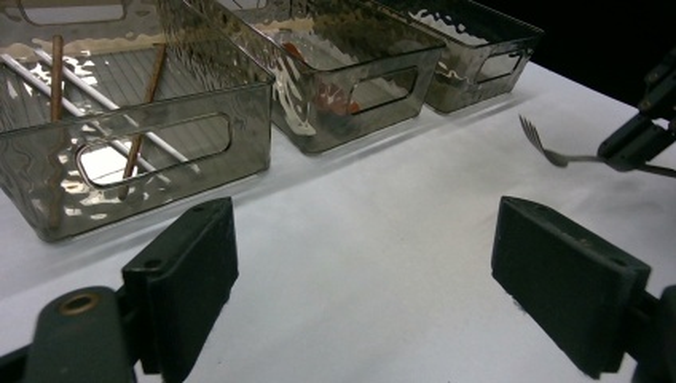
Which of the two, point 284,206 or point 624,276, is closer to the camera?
point 624,276

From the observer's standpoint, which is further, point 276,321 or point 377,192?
point 377,192

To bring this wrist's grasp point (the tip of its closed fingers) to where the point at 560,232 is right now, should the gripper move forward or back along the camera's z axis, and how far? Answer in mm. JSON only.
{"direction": "back", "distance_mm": 37}

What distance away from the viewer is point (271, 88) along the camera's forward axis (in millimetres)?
225

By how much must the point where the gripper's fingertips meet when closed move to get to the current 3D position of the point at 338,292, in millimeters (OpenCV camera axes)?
(-9, 52, 92)

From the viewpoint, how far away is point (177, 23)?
343 mm

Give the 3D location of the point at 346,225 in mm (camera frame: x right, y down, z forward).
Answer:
(6, 24, 245)

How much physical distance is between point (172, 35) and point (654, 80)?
1.443 ft

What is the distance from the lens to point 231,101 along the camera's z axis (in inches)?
8.31

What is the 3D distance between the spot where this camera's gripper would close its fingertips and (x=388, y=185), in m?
0.171

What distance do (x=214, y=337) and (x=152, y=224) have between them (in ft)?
0.293

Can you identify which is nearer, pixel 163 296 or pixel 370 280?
pixel 163 296

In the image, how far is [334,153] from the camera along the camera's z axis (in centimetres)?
30.2

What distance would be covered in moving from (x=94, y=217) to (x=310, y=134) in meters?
0.156

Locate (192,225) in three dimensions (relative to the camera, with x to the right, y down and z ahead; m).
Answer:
(-0.033, 0.008, 0.079)

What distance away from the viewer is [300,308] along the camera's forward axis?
194 mm

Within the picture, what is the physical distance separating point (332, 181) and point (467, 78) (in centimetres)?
19.7

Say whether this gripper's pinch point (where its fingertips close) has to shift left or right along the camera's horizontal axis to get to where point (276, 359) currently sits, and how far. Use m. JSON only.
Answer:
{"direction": "left", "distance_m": 0.040}

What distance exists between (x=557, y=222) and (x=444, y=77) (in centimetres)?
31.3

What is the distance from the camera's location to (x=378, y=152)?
313 millimetres

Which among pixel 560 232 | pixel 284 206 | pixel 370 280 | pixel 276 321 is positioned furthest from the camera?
pixel 284 206

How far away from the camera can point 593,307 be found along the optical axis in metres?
0.068

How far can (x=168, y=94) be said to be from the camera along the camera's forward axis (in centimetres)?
32.9

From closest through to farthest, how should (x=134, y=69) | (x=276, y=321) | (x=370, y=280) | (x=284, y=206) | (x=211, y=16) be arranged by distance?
(x=276, y=321), (x=370, y=280), (x=284, y=206), (x=211, y=16), (x=134, y=69)

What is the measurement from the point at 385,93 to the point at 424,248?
0.708ft

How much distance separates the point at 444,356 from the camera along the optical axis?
18.6cm

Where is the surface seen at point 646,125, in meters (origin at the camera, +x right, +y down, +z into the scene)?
(0.234, -0.050, 0.260)
